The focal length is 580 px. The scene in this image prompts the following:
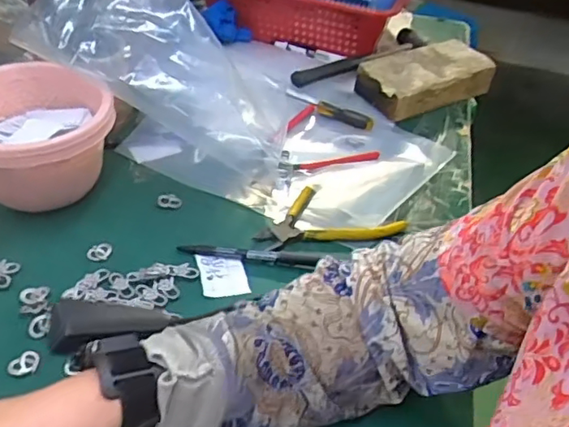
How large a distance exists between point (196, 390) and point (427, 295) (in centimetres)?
15.3

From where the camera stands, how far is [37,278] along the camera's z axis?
50.4 centimetres

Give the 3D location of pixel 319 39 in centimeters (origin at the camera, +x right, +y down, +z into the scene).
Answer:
(5.1, -25.6, 85.2)

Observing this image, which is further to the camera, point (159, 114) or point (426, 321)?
point (159, 114)

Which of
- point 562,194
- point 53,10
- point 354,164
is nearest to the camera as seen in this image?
point 562,194

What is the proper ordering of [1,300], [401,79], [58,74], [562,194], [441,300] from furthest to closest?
[401,79]
[58,74]
[1,300]
[441,300]
[562,194]

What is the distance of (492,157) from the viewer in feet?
6.045

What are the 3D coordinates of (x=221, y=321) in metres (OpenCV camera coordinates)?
(-0.039, 0.068, 0.363)

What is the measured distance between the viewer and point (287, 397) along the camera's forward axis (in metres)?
0.376

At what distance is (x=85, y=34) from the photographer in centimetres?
54.0

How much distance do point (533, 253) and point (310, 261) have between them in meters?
0.258

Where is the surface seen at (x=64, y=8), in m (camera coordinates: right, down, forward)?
(-0.205, -0.191, 0.540)

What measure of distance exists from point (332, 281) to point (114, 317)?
0.477 feet

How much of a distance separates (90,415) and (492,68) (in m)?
0.701

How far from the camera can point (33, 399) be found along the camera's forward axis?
1.001ft

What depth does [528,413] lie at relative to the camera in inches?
11.16

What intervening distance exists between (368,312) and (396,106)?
423 millimetres

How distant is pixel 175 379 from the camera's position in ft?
1.054

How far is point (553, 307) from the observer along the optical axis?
283 millimetres

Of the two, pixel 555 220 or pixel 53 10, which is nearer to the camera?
pixel 555 220

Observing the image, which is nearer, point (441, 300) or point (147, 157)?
point (441, 300)

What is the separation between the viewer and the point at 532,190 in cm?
32.3

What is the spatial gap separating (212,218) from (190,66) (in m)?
0.152
